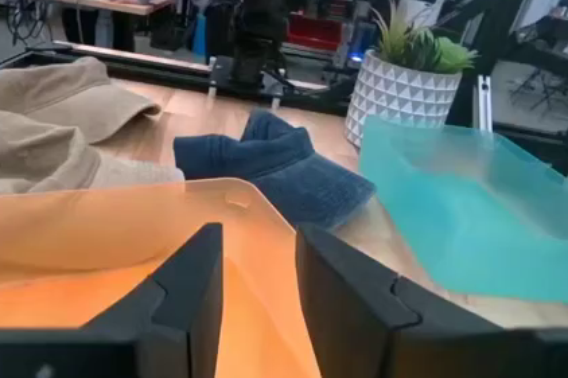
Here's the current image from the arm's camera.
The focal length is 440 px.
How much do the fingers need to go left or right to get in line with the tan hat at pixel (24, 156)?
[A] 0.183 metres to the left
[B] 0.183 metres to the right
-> A
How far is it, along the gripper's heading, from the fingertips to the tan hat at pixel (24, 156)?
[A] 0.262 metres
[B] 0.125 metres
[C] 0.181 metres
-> A
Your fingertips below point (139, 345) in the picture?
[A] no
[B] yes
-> A
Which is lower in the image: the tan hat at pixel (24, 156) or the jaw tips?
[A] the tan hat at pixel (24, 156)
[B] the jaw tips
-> B
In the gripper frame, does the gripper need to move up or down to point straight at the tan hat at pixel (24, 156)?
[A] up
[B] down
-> B
